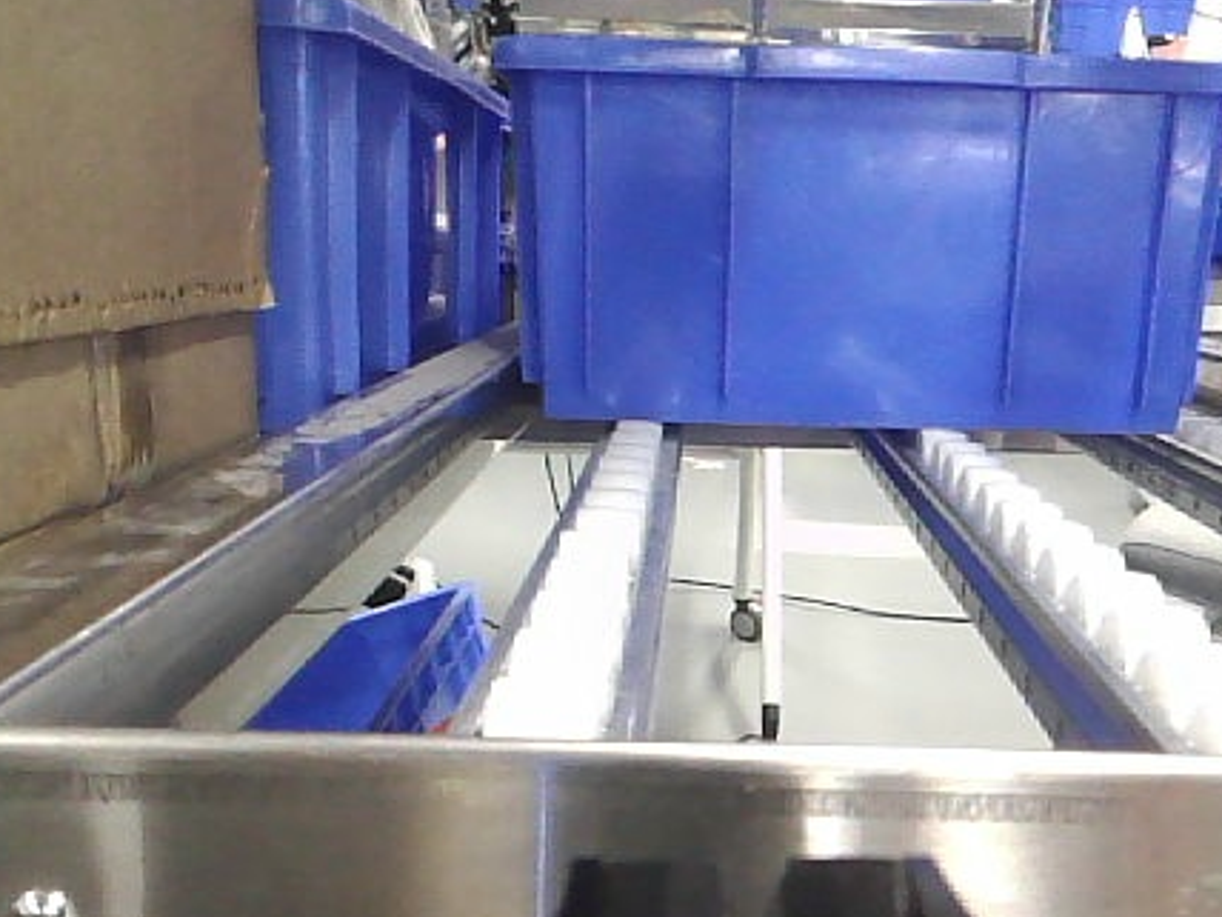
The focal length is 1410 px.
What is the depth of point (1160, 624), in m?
0.374
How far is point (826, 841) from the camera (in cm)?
21.1
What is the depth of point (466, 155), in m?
0.843
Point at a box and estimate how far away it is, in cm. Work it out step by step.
Position in the image: (775, 232)
Edge pixels: (520, 225), (1208, 249)
Apparent span = √((1208 − 520)² + (249 − 225)²) = 688 px
Actual span ≈ 33.6 cm
Depth = focal length × actual span ÷ apparent span = 1410 × 33.6 ÷ 688 = 68.9 cm
